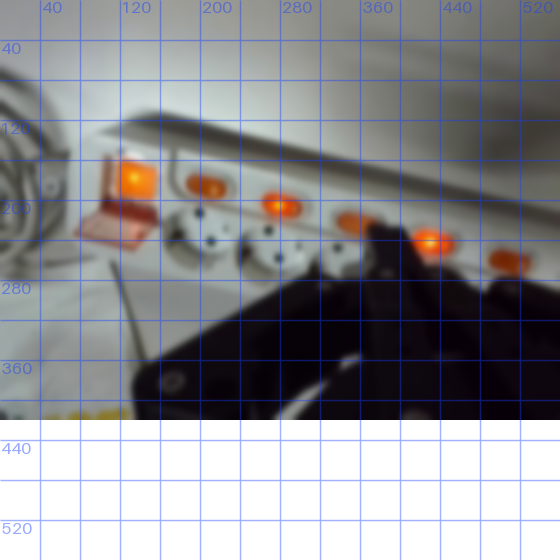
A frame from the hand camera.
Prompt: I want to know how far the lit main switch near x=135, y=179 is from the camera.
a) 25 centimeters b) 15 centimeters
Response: a

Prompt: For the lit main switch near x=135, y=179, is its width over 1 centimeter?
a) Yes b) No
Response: a

